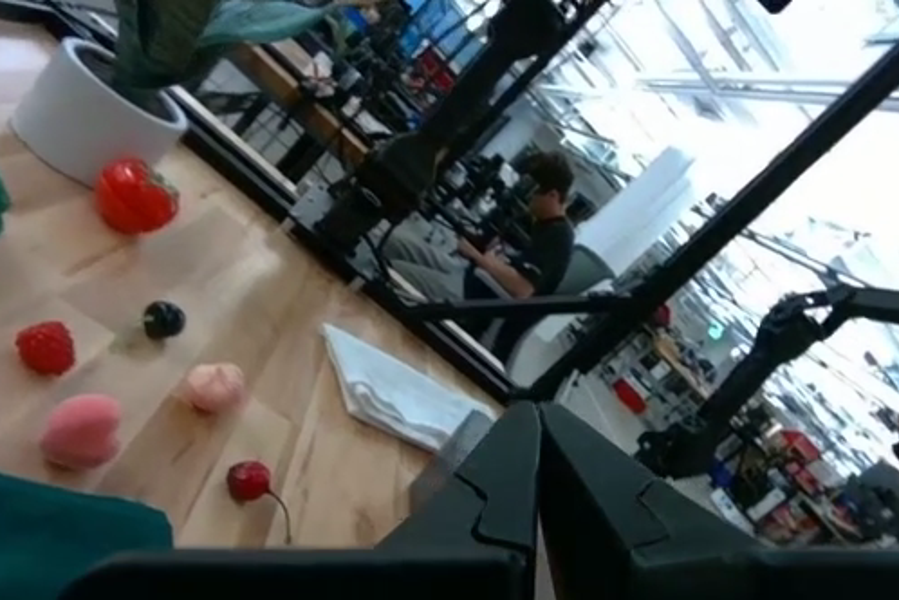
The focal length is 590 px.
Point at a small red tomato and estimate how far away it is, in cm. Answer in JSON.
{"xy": [138, 199], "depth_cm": 42.6}
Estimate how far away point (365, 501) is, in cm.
42.6
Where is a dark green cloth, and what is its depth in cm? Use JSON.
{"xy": [9, 534], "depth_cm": 21.7}
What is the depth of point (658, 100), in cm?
429.9
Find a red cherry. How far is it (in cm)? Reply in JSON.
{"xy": [250, 478], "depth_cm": 33.1}
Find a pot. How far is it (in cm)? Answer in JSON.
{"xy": [82, 127], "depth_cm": 42.8}
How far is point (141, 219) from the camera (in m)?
0.434
